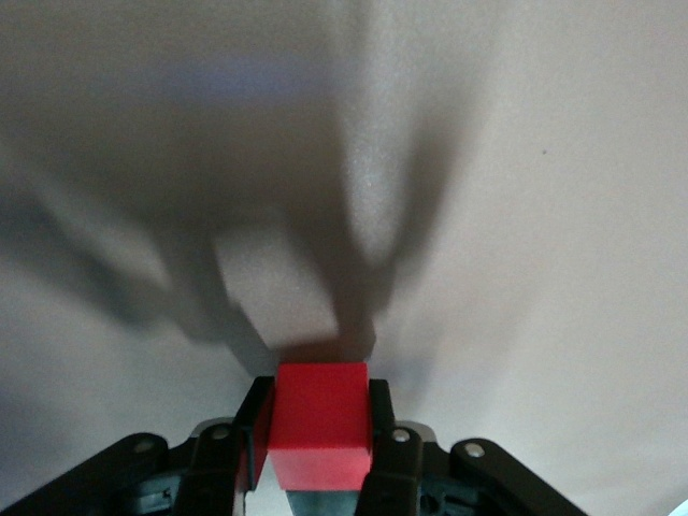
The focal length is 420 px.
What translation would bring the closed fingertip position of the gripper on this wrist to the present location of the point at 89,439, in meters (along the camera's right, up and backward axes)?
(-0.095, -0.010, -0.005)

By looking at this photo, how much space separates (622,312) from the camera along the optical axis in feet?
0.534

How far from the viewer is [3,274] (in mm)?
109

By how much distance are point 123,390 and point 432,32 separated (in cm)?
15.2

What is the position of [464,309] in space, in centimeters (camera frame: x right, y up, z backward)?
(4.2, -1.6, -14.7)

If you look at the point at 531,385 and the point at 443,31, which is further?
the point at 531,385

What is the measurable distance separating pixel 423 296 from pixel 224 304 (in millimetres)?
64

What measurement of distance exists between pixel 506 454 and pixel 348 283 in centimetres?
6.5

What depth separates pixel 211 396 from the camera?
0.161 meters

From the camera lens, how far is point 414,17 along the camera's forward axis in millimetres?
84

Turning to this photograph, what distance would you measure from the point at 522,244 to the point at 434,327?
1.70 inches

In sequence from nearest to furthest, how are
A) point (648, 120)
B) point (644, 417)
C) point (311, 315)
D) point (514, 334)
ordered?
point (648, 120)
point (311, 315)
point (514, 334)
point (644, 417)

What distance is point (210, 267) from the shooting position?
11.9cm

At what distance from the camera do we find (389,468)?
9.8 cm

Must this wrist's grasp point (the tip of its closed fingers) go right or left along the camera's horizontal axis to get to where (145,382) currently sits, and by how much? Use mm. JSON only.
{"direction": "left", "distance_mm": 62}

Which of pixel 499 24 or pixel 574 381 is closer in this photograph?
pixel 499 24

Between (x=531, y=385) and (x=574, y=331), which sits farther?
(x=531, y=385)

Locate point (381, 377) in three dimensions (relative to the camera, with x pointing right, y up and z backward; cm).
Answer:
(1.4, -4.7, -16.9)

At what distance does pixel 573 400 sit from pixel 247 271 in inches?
7.15

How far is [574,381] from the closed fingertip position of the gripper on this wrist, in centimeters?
12.2

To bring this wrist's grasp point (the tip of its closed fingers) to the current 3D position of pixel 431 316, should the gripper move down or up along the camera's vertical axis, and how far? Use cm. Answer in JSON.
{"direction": "up", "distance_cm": 4.3}

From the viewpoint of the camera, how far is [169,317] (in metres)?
0.130

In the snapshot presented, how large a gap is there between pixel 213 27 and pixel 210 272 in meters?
0.065

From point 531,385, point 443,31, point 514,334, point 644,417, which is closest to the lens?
point 443,31

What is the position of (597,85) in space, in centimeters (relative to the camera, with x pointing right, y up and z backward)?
(5.9, 4.2, -9.8)

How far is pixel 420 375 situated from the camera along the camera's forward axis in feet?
0.565

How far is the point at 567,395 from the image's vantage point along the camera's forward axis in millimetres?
204
